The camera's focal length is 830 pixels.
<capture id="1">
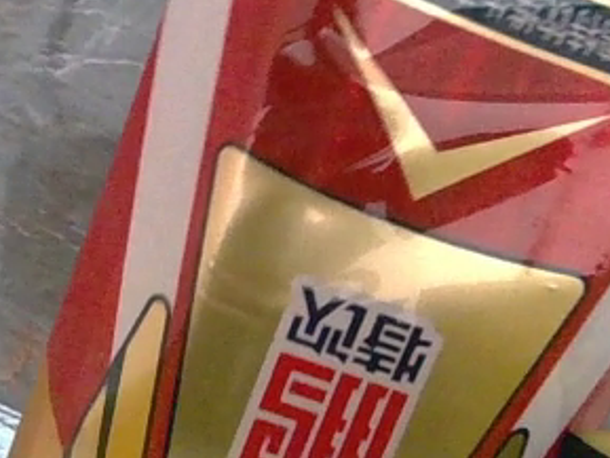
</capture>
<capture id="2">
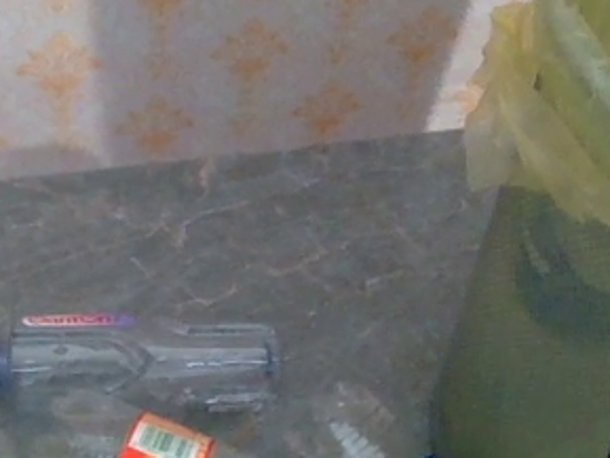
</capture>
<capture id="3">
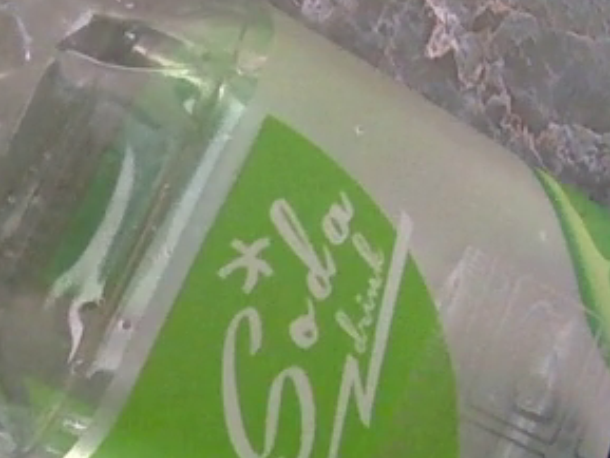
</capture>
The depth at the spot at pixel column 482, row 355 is 9.7cm.
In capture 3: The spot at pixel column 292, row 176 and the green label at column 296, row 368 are 1.9cm apart.
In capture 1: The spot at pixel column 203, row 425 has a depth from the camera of 8.2cm.
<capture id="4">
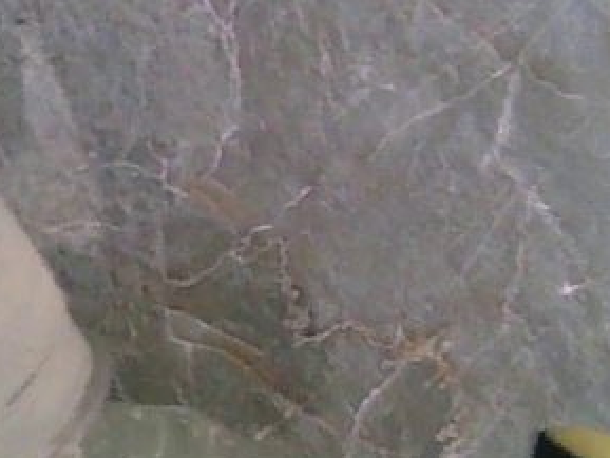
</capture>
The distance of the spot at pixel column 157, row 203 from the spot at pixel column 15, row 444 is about 3.5cm.
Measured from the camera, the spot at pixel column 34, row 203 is 9.5cm away.
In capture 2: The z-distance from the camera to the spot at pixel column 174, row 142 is 64.8cm.
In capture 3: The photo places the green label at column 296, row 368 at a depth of 8.5cm.
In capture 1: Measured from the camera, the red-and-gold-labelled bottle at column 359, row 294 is 7.9cm away.
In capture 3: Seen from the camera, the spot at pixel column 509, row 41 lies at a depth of 15.8cm.
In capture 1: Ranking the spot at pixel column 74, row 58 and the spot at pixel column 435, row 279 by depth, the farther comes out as the spot at pixel column 74, row 58.
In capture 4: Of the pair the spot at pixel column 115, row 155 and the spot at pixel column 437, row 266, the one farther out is the spot at pixel column 437, row 266.
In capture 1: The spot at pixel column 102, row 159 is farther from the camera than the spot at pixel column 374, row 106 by 6.7cm.
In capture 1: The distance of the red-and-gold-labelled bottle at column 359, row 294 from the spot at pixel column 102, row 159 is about 7.8cm.
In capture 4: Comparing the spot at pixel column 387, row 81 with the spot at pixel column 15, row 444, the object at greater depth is the spot at pixel column 387, row 81.
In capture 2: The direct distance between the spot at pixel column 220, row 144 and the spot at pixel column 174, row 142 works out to 4.0cm.
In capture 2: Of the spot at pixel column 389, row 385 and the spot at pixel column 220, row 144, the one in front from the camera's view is the spot at pixel column 389, row 385.
